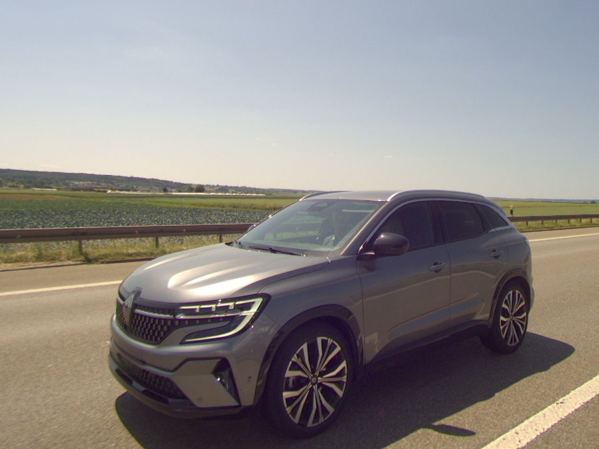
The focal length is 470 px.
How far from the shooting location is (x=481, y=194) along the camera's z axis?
188 inches

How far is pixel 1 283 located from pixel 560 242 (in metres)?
17.3

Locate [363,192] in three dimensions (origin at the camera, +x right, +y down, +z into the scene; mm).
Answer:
(726, -346, 5279)

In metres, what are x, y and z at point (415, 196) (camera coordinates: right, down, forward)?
(1.09, -0.26, 4.30)

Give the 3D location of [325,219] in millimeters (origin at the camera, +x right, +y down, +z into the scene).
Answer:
(286, -57, 5001)

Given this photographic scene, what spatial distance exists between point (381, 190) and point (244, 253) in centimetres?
169

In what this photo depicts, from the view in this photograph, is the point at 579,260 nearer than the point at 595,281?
No

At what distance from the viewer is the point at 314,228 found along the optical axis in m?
4.97

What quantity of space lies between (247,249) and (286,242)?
2.07 ft

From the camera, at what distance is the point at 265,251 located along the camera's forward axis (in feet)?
13.7

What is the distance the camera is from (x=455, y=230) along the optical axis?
439 cm

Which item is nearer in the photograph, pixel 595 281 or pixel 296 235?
pixel 296 235

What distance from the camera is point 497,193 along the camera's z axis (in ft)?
17.1

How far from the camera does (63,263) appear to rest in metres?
11.4

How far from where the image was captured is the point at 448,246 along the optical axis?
4.10m

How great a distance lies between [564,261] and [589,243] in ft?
21.2

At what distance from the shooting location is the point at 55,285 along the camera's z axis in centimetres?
856

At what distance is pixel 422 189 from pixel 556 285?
479 centimetres

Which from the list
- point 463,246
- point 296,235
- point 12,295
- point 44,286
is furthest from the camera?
point 44,286

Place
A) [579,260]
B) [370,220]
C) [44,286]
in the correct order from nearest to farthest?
[370,220] < [44,286] < [579,260]

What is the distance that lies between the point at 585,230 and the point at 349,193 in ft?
81.2

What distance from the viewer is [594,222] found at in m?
31.5

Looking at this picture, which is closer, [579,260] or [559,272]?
[559,272]
